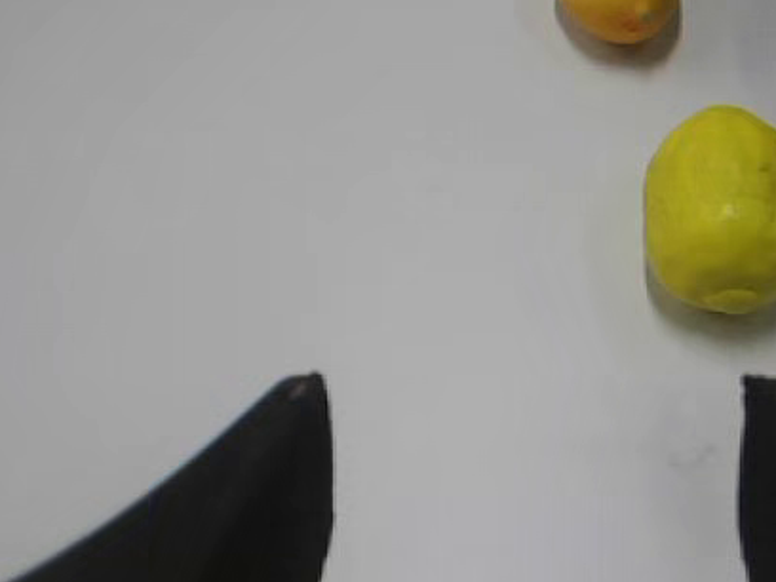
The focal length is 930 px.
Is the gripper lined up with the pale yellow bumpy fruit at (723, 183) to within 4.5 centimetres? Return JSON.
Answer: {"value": false}
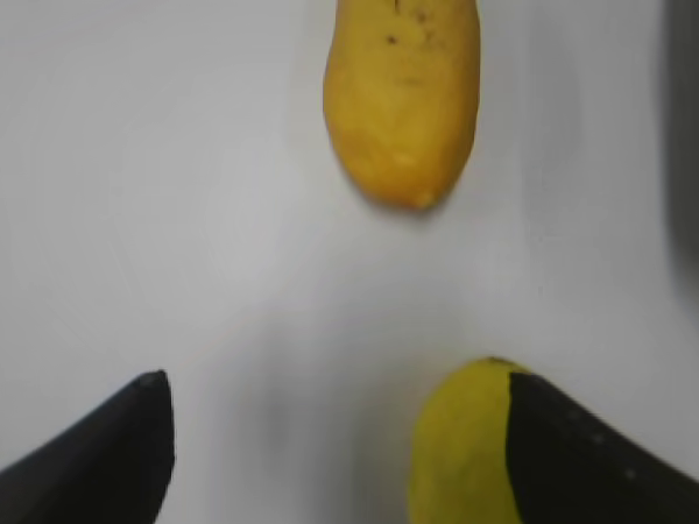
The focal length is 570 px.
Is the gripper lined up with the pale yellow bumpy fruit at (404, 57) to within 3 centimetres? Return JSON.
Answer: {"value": false}
